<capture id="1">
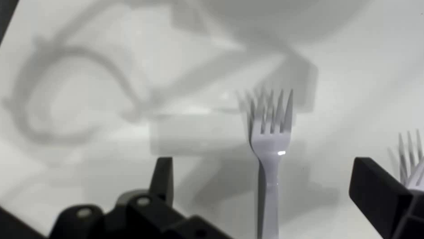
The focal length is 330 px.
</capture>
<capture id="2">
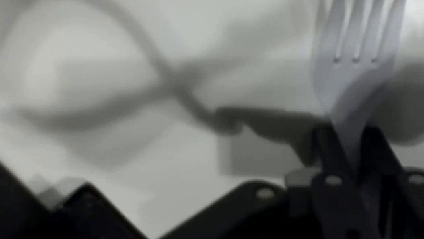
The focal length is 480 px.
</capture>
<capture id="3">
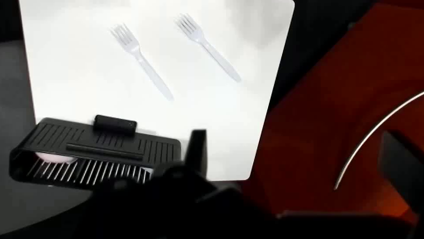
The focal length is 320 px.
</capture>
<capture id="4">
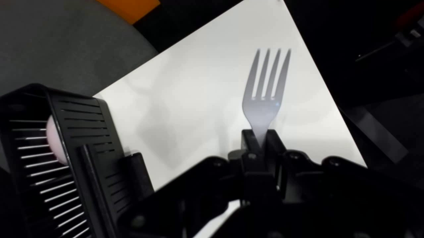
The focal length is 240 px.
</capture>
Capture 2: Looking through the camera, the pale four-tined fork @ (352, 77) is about 16 cm away.
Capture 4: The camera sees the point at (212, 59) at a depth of 34 cm.
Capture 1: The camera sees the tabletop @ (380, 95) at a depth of 22 cm.
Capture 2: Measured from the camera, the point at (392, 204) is 13 cm away.
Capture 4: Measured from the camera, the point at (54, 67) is 64 cm away.
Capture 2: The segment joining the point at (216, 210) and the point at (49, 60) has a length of 9 cm.
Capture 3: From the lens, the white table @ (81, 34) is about 55 cm away.
